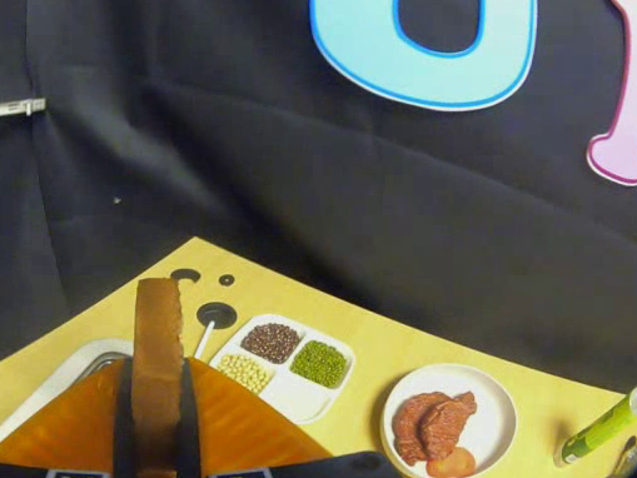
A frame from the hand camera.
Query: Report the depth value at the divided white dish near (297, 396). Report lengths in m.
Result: 0.433 metres
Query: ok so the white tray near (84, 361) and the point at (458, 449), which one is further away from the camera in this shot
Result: the point at (458, 449)
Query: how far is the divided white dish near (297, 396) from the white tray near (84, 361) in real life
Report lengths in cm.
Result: 25.5 centimetres
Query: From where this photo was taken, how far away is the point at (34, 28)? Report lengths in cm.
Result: 52.6 centimetres
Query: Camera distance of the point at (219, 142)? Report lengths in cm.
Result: 61.3 centimetres
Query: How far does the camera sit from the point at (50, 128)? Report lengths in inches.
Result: 25.0 inches
